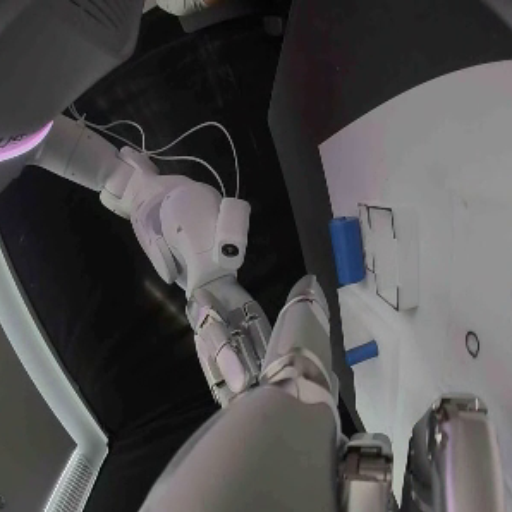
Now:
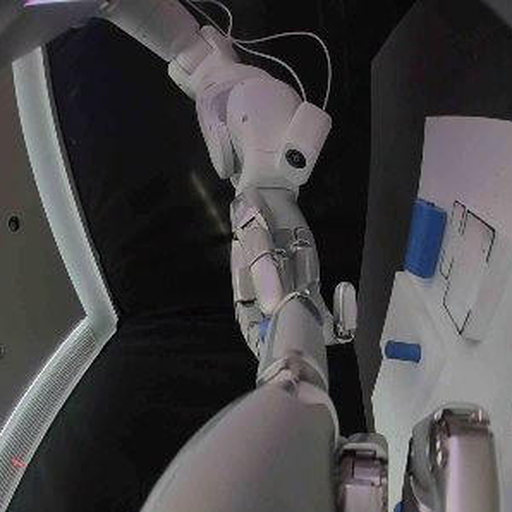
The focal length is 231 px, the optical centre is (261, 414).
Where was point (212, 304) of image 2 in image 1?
[192, 395]
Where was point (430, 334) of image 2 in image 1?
[379, 325]
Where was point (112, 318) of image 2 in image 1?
[102, 440]
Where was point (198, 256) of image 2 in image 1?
[168, 355]
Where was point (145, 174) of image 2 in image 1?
[102, 296]
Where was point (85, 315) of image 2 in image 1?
[75, 445]
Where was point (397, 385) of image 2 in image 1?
[370, 385]
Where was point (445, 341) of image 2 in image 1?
[391, 323]
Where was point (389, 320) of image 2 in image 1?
[345, 334]
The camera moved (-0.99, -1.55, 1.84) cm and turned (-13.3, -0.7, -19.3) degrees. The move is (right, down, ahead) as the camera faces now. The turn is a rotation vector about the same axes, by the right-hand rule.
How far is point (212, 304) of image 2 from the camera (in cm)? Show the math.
Same point in image 1: (192, 395)
Lens distortion: too large to triangulate
Depth ≈ 141.5 cm
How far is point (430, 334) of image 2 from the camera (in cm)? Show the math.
Same point in image 1: (379, 325)
Lens distortion: too large to triangulate
Depth ≈ 18.8 cm
